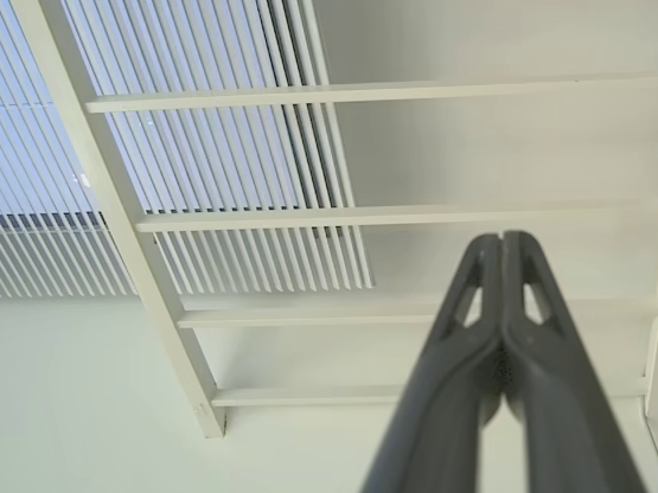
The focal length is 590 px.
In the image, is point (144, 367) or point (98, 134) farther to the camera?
point (144, 367)

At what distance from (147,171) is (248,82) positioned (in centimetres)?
28.3

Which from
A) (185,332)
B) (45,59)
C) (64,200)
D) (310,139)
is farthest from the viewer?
(64,200)

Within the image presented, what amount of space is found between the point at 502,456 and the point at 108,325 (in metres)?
0.909

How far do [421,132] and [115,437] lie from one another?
89.2 centimetres

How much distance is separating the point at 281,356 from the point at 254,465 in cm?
21.4

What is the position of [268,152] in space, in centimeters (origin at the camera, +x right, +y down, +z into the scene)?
(-10.0, -16.4, 105.6)

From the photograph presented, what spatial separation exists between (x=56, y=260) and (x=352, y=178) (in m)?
0.731

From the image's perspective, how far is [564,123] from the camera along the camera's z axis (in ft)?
3.167

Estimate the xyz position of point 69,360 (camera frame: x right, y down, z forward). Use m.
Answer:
(-0.546, 0.244, 1.453)

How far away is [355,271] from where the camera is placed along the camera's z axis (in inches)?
44.96

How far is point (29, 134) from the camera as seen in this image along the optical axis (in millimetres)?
1283

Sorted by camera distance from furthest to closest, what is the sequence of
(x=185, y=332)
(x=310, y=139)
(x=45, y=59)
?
(x=185, y=332) > (x=310, y=139) > (x=45, y=59)

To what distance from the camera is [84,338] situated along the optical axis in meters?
1.460

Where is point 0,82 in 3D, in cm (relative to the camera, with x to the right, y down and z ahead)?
(-59.4, -30.7, 122.1)

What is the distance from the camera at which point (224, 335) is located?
131.4cm

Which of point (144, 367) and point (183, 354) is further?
point (144, 367)

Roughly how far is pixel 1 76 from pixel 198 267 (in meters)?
0.495

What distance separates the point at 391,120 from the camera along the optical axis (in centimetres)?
105.4

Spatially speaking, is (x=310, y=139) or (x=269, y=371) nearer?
(x=310, y=139)

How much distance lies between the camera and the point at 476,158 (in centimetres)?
105.1

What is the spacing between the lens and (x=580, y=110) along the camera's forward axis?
0.945 m

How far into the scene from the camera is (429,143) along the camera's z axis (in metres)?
1.060
